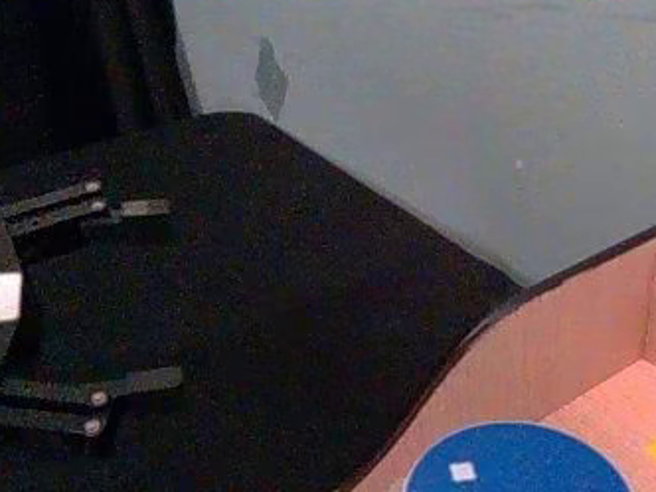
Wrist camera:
Q: Depth order question: does the point at (240, 192) come after the point at (522, 334) going away from the camera?
A. No
B. Yes
A: B
Q: What's the camera's distance to the point at (595, 109)?
A. 49 inches
B. 87 inches
C. 15 inches
D. 27 inches
A: C
Q: Judging by depth only, is the point at (230, 479) nearer to the viewer than the point at (68, 293)?
A. No
B. Yes
A: B
Q: How far off is the point at (348, 465) from whoever took this picture?
A. 15 inches
B. 7 inches
A: A
